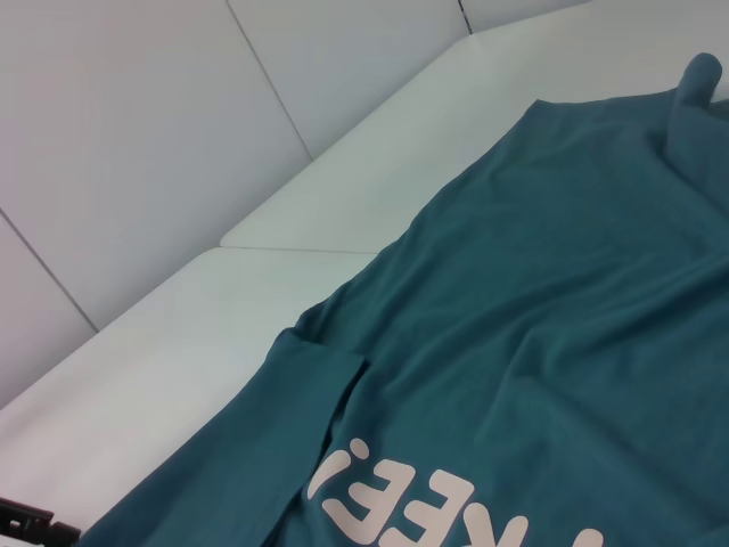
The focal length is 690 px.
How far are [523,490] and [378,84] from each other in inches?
33.61

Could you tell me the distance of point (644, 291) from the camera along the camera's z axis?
417mm

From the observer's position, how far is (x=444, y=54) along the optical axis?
1.151 m

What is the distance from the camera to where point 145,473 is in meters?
0.525

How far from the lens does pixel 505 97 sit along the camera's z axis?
0.836m

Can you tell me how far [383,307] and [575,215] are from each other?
162 millimetres

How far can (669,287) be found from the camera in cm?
40.2

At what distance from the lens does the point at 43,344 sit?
83.5cm

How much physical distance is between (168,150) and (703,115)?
2.075ft

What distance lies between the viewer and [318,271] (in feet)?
2.227

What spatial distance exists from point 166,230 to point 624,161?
590mm

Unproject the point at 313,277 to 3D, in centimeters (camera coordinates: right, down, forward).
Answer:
(-5.6, 0.1, 67.3)

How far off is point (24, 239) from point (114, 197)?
4.47 inches

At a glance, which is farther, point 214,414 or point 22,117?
point 22,117

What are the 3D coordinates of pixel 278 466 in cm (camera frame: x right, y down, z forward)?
(-5.8, 11.9, 43.3)

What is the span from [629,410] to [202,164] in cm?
71.0

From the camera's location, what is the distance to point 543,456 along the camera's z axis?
0.351 m

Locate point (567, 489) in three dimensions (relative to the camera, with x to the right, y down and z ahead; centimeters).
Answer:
(9.3, 10.1, 32.9)

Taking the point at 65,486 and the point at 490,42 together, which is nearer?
the point at 65,486

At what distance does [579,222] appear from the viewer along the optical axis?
517 mm

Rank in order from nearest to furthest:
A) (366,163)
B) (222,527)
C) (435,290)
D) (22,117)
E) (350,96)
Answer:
(222,527) < (435,290) < (22,117) < (366,163) < (350,96)

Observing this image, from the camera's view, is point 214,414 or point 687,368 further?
point 214,414

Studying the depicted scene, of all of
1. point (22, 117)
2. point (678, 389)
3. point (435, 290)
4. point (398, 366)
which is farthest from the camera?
point (22, 117)
